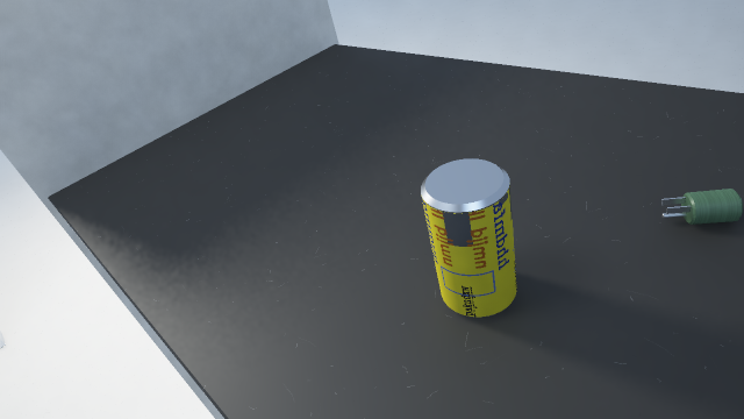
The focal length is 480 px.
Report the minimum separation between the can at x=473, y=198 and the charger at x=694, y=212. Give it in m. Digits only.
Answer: 0.15
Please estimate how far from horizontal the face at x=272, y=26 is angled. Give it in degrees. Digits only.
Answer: 90
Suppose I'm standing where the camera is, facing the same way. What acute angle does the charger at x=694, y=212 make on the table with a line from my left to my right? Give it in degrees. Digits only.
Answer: 8
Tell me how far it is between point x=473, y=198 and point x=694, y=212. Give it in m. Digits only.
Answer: 0.23
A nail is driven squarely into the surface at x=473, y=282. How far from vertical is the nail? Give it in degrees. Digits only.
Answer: 90
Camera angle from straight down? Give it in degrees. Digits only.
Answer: 54
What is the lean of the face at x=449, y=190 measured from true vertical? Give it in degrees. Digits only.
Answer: 90
